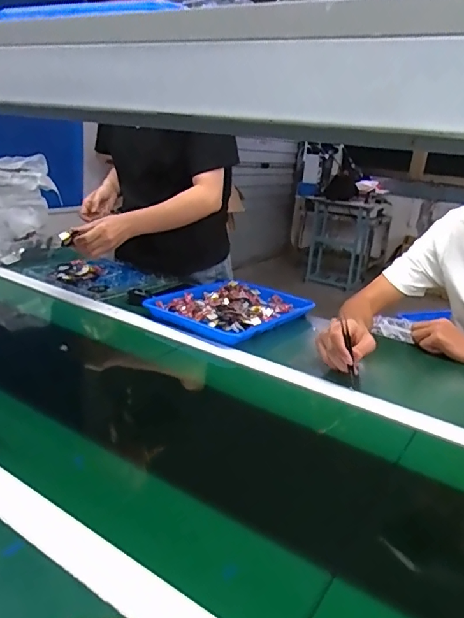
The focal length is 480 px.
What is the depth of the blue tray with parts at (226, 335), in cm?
100.7
